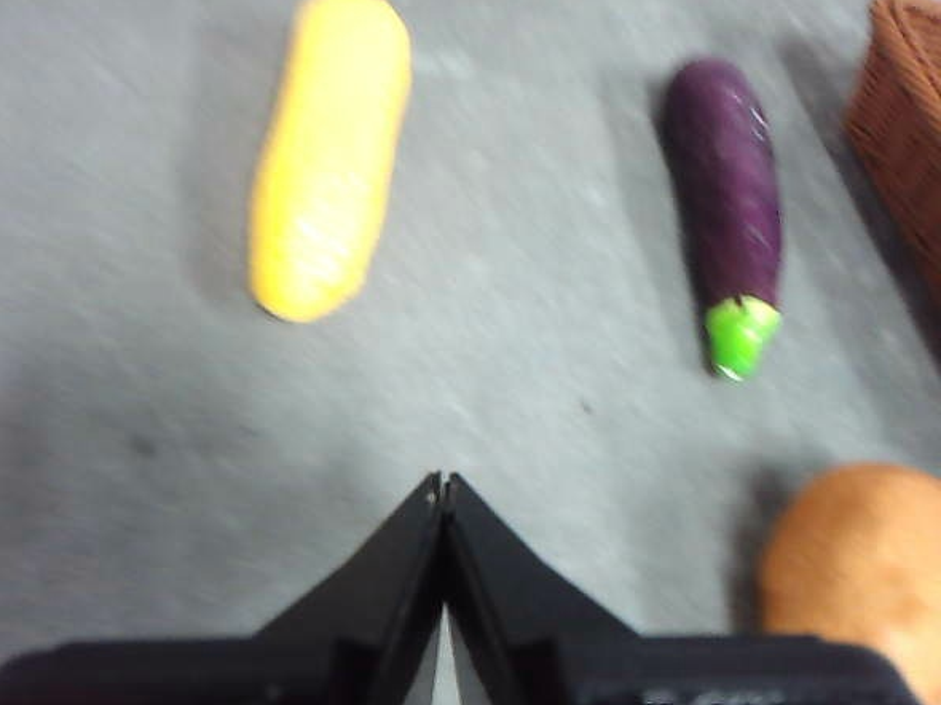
[request] Compared with the jaws, is the wicker on the left or the right?
(A) left
(B) right
[reply] B
[request] I'm the arm. In my wrist camera, how far is the wicker above or below where I'm pointing?
(A) 2.1 in up
(B) 2.1 in down
[reply] A
[request] In the direction the gripper is pointing, how far off is the purple vegetable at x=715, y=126?
(A) 16.4 in
(B) 8.8 in
[reply] B
[request] What is the projected distance from the fingertips to the wicker along the approach direction?
(A) 2.9 in
(B) 11.1 in
(C) 5.7 in
(D) 1.5 in
[reply] B
[request] How far must the arm move sideways so the gripper is aligned with the purple vegetable?
(A) 4.8 in left
(B) 4.8 in right
[reply] B
